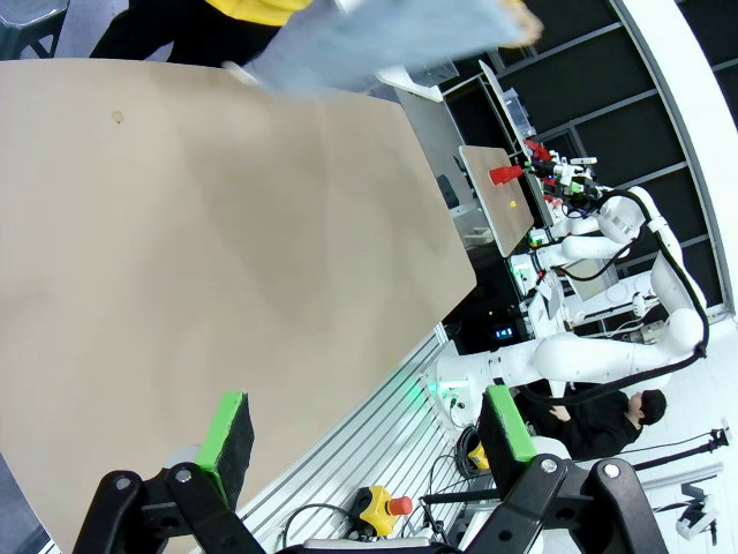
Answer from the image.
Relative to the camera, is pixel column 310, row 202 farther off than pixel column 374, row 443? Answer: No.
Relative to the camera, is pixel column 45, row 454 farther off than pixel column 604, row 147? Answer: No.
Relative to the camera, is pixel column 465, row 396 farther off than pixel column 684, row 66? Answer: No.
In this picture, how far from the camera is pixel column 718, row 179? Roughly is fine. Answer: 329 cm.
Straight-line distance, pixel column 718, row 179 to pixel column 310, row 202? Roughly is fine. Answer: 479 cm.
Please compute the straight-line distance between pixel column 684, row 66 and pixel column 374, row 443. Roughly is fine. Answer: 488 cm.
